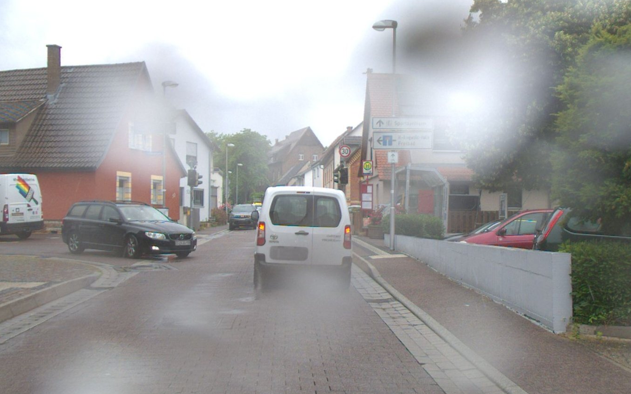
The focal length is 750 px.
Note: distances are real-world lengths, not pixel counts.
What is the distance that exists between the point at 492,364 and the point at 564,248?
2639 millimetres

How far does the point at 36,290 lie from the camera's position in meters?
11.9

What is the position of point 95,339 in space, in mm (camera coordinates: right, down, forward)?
(-2426, 1501, 8478)

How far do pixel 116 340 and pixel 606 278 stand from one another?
18.2ft

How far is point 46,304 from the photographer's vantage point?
11.6m

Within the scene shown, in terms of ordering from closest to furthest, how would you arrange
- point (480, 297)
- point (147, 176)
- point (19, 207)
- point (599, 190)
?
1. point (599, 190)
2. point (480, 297)
3. point (19, 207)
4. point (147, 176)

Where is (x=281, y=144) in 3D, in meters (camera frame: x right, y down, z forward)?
(-0.59, -0.85, 13.05)

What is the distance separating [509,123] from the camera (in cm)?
2412

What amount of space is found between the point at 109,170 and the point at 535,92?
19.6 m

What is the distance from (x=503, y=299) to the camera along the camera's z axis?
10.8 metres

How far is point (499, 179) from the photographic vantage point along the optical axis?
24829 mm

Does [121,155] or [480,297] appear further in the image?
[121,155]

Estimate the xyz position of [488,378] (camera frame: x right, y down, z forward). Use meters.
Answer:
(1.54, 1.54, 6.62)

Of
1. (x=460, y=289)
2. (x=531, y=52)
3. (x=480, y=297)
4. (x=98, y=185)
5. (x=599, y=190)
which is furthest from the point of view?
(x=98, y=185)

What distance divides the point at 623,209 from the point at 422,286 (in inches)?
205

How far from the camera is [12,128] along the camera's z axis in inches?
1418

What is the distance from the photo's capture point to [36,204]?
1215 inches

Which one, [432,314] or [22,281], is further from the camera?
[22,281]

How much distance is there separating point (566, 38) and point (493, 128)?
354cm

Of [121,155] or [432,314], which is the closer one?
[432,314]

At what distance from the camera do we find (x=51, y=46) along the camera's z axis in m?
37.8

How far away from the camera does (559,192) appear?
9513 mm

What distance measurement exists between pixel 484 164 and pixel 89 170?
18.1 m
